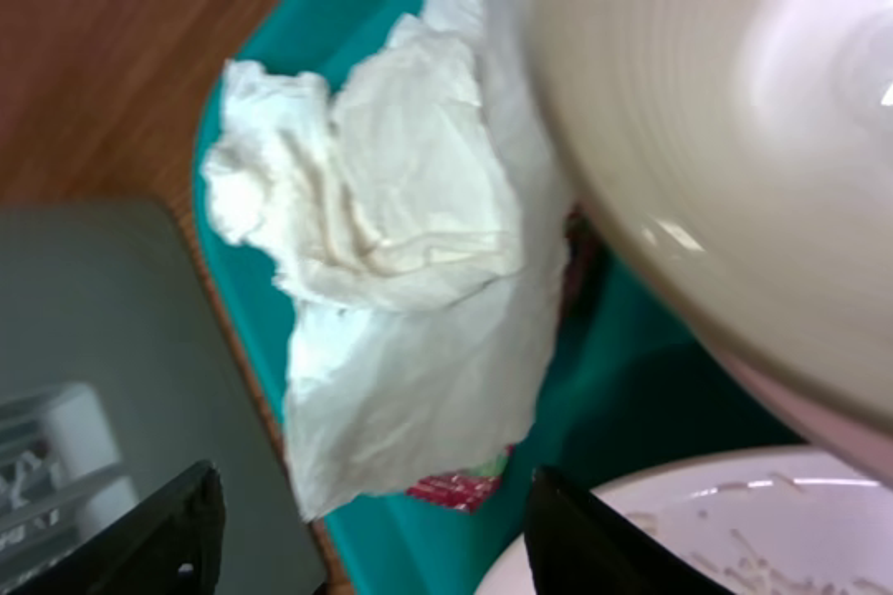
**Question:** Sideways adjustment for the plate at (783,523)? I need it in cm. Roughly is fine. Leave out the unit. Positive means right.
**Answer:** +8

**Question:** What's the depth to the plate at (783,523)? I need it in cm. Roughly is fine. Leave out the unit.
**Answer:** 10

